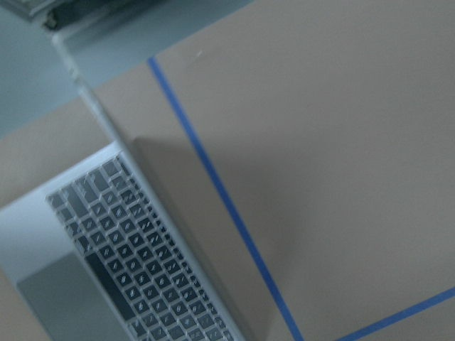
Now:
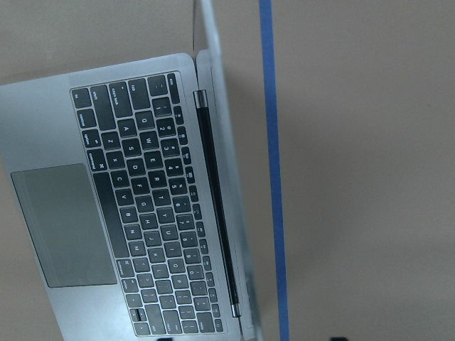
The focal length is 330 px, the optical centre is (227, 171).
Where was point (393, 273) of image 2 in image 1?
[357, 241]
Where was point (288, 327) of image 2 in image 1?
[296, 327]
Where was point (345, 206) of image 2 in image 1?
[294, 200]
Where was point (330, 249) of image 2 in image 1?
[298, 241]
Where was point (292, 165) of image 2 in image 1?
[238, 184]
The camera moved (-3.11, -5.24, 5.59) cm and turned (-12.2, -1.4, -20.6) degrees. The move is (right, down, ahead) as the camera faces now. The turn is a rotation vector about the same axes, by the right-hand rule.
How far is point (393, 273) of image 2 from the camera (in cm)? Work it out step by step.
In image 1: (357, 241)
Lens distortion: small
With the camera's turn undone = (357, 241) rotated by (12.2, 1.4, 20.6) degrees = (342, 213)
Parallax in y = 213 - 273 = -60 px
Pixels from centre = 213 - 171 = 42 px
Depth = (focal length * move down - pixels from centre * move ahead) / parallax = (330 * (-5.24) - 42 * 5.59) / (-60) = (-1729.2 - 234.78) / (-60) = -1963.98 / (-60) = 32.7 cm
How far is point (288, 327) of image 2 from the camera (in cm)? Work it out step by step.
In image 1: (296, 327)
Lens distortion: small
With the camera's turn undone = (296, 327) rotated by (12.2, 1.4, 20.6) degrees = (256, 264)
Parallax in y = 264 - 327 = -63 px
Pixels from centre = 264 - 171 = 93 px
Depth = (focal length * move down - pixels from centre * move ahead) / parallax = (330 * (-5.24) - 93 * 5.59) / (-63) = (-1729.2 - 519.87) / (-63) = -2249.07 / (-63) = 35.7 cm
